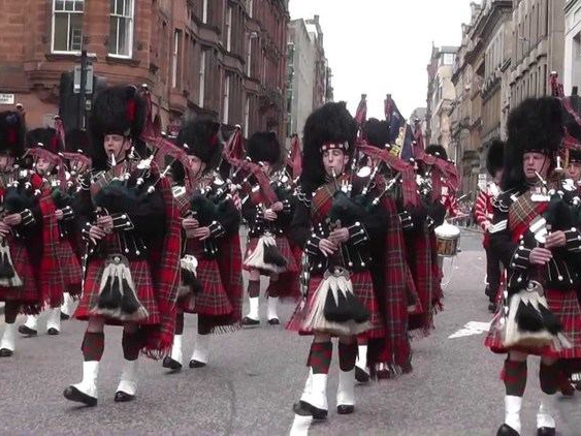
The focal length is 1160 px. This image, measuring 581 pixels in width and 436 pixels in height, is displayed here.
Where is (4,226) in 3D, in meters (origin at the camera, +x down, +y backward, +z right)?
(0.07, -9.43, -2.30)

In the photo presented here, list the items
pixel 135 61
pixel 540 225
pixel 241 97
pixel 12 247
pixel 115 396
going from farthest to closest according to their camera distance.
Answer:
pixel 241 97, pixel 135 61, pixel 12 247, pixel 115 396, pixel 540 225

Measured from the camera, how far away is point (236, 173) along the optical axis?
11540 mm

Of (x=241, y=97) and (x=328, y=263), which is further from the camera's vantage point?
(x=241, y=97)

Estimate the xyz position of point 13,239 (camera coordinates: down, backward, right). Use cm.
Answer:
(18, -972, -230)

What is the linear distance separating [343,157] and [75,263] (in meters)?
4.67

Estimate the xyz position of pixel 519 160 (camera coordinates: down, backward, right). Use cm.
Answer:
(-33, -672, 133)

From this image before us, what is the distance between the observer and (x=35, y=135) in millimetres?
11667

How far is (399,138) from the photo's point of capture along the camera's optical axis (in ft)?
29.8

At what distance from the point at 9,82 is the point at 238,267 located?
2414 cm

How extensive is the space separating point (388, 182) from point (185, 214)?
1.88 metres

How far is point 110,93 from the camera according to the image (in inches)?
305

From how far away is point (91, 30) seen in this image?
31.8m

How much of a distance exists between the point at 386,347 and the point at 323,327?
2.28ft

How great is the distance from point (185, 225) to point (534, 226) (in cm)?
339

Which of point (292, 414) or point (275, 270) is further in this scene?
point (275, 270)

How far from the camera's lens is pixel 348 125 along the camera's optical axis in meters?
7.33

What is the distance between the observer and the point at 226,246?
9586 mm

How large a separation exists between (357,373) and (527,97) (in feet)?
8.71

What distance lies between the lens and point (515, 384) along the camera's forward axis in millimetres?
6397

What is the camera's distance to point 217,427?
6974 millimetres

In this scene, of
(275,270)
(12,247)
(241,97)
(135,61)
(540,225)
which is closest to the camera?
(540,225)

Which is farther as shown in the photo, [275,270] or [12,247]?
[275,270]
